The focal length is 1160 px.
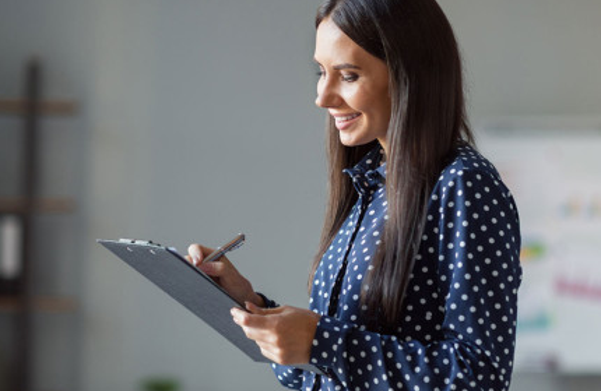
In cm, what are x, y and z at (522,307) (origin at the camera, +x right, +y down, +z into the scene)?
(92, 46, 479)

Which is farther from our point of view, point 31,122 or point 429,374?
point 31,122

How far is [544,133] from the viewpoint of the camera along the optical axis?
4844 mm

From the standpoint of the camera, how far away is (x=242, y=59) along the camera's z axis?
5001mm

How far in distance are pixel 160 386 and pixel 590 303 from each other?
1.79 meters

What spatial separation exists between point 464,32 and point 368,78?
3.70m

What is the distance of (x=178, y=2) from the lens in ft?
16.3

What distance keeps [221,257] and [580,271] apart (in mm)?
3382

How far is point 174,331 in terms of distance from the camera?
490cm

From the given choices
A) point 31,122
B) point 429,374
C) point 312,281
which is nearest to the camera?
point 429,374

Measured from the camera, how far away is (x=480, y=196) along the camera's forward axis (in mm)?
1388

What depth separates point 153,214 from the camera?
4.91 meters

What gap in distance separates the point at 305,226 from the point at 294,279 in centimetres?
23

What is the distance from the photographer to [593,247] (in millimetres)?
4810

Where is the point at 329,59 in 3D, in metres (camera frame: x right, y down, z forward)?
(0.04, -0.18, 1.52)

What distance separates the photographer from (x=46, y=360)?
4.82 m

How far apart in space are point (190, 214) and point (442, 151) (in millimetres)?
3542

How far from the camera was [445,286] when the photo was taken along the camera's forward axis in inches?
55.3

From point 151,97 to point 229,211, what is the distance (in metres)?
0.59

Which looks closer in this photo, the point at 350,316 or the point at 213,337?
the point at 350,316

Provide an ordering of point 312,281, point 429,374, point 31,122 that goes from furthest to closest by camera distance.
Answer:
point 31,122 → point 312,281 → point 429,374

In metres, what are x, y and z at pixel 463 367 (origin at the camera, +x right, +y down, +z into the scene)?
(0.19, 0.20, 1.33)
